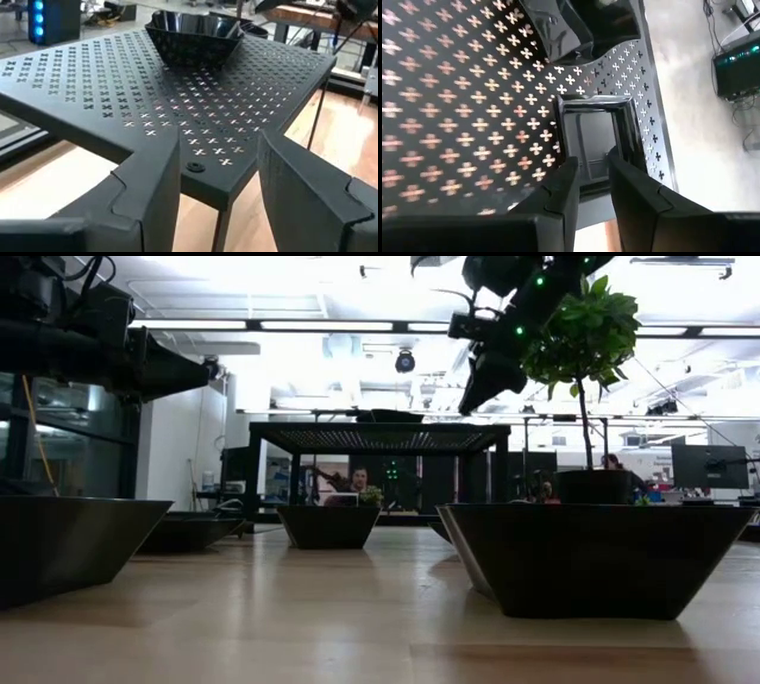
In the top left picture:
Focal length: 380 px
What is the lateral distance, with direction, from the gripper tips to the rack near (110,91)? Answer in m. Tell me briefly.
Approximately 0.072 metres left.

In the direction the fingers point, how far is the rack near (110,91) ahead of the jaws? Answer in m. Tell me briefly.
Around 0.164 metres forward.

